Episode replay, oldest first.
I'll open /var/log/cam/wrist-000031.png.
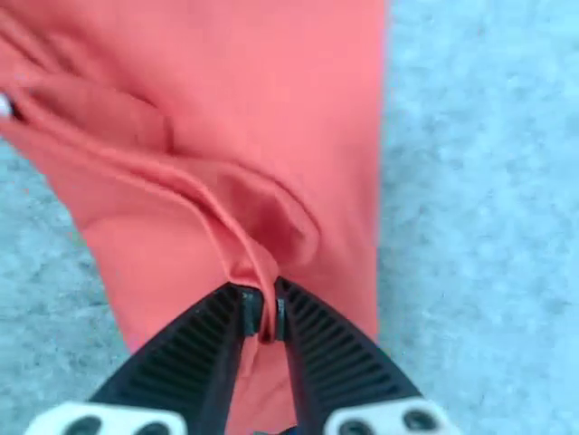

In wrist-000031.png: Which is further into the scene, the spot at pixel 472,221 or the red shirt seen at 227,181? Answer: the spot at pixel 472,221
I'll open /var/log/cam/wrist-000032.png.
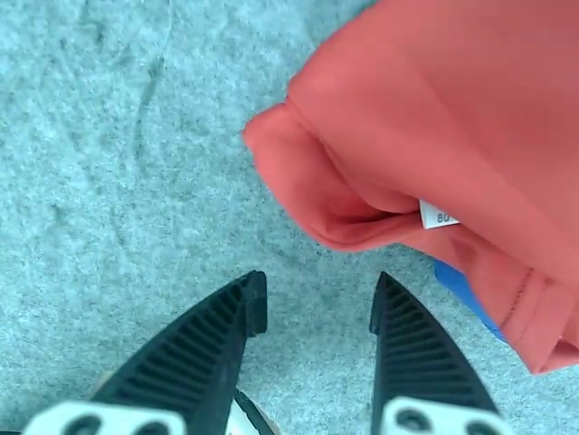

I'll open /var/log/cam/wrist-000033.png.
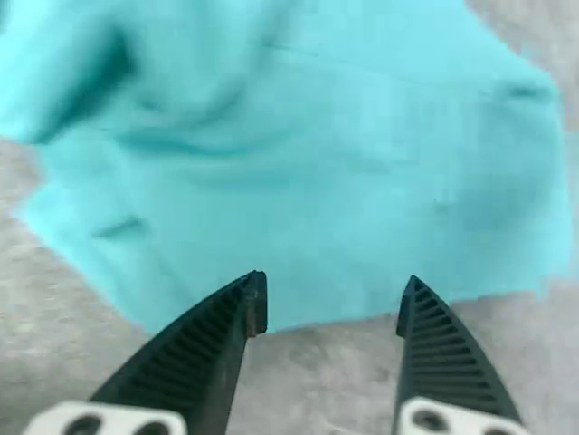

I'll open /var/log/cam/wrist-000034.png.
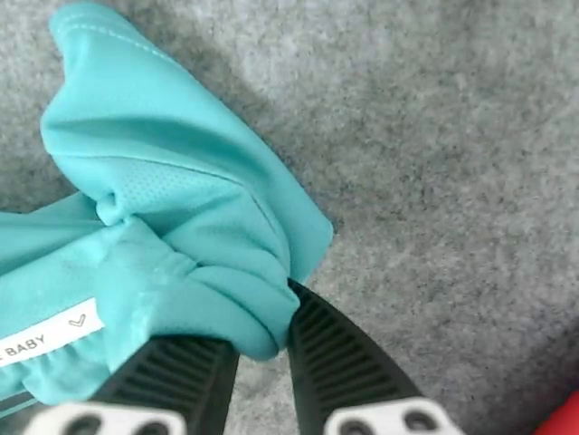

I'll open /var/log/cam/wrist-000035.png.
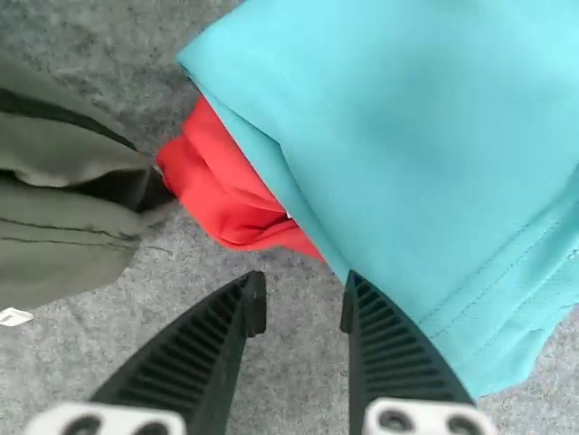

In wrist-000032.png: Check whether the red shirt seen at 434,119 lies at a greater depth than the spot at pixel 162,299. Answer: no
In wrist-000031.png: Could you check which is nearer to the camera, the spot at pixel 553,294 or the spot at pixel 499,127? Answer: the spot at pixel 499,127
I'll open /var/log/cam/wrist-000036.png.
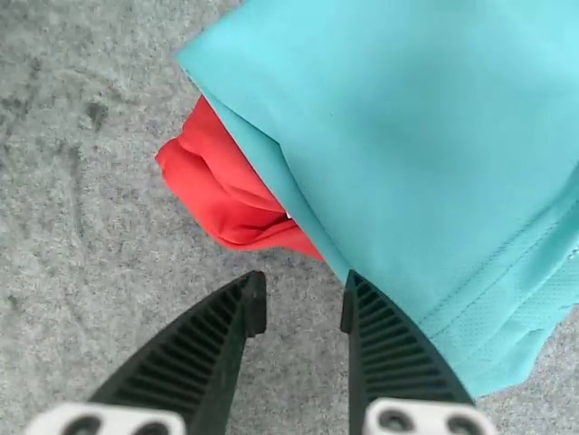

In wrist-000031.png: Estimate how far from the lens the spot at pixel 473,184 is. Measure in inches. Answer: 8.6 inches
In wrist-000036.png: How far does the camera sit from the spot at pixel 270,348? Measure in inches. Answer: 8.8 inches
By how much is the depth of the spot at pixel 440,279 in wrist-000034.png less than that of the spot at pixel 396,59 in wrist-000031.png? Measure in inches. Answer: 1.5 inches
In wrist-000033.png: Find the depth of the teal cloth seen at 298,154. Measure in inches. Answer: 6.2 inches
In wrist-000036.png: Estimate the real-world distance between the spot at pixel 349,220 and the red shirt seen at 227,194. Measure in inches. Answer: 2.0 inches
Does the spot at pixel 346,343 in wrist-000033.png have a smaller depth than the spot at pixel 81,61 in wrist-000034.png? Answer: no
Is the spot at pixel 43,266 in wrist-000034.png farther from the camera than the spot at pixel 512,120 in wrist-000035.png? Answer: no
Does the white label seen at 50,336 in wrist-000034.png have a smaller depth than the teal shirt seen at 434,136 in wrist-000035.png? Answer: yes
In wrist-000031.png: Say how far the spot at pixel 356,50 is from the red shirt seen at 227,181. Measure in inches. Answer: 2.9 inches
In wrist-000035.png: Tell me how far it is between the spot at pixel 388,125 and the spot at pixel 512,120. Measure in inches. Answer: 1.7 inches
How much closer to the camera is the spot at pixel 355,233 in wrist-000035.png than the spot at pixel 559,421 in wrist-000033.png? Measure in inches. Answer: 1.5 inches
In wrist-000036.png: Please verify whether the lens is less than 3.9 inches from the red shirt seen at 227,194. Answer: no
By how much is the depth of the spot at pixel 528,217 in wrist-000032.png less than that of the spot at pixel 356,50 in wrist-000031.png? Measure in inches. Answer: 1.5 inches
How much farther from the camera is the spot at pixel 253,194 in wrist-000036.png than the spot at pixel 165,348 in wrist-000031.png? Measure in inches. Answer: 2.9 inches
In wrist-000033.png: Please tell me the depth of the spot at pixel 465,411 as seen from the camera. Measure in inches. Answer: 2.9 inches
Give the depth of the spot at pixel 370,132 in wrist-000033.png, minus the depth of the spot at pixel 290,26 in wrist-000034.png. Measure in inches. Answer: 1.1 inches
